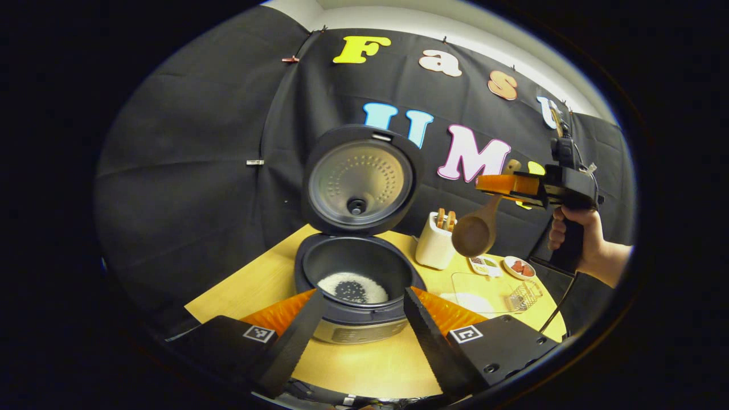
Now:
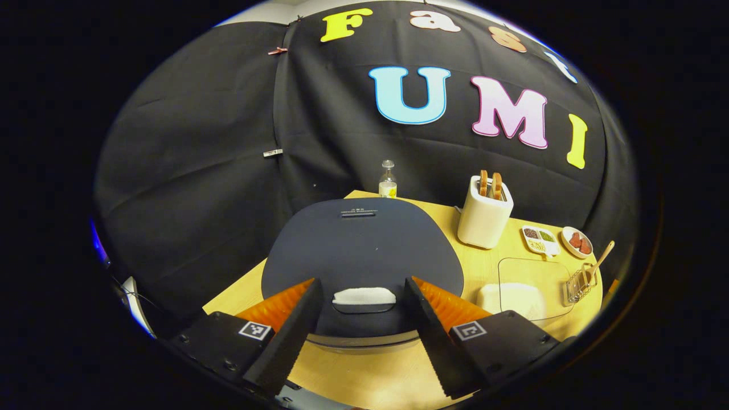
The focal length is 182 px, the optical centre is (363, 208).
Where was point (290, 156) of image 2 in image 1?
[269, 169]
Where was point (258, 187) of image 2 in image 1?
[233, 193]
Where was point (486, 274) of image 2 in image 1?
[440, 287]
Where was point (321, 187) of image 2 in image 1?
[291, 205]
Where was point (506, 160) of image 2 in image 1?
[461, 200]
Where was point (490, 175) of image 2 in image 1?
[446, 213]
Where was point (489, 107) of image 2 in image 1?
[456, 154]
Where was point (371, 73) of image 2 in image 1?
[366, 106]
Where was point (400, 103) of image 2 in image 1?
hidden
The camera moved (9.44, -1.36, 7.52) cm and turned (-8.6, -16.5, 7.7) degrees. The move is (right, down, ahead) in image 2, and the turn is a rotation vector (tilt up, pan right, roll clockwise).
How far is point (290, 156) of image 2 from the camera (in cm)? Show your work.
In image 1: (269, 169)
Lens distortion: too large to triangulate
Estimated depth: about 81.5 cm
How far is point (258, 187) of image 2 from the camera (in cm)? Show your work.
In image 1: (233, 193)
Lens distortion: too large to triangulate
Estimated depth: about 74.5 cm
